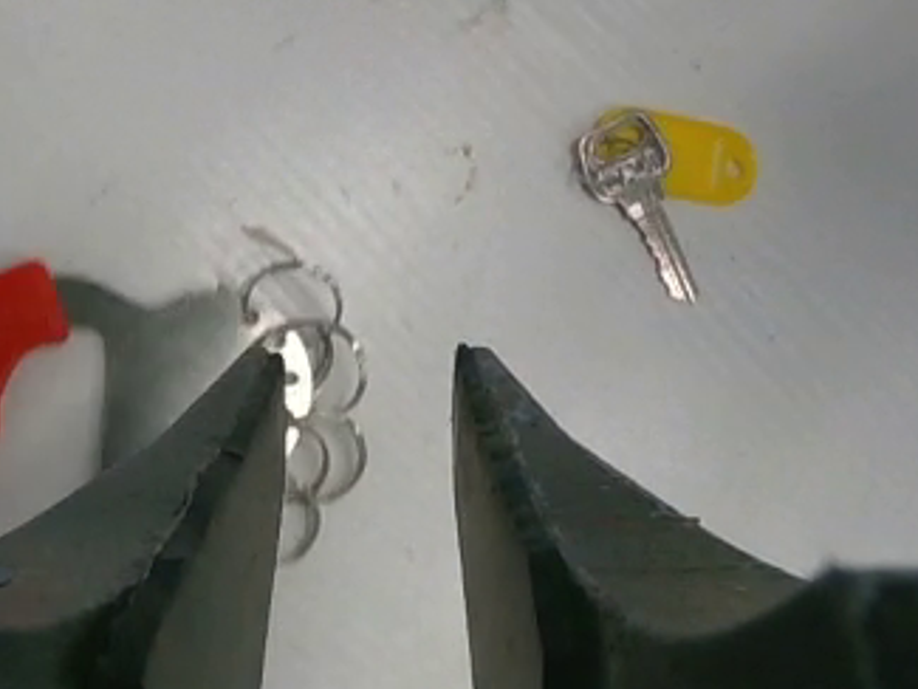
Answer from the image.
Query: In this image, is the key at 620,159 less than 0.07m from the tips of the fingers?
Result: No
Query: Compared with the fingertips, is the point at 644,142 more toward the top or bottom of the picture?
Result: Top
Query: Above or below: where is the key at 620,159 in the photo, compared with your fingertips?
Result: Above
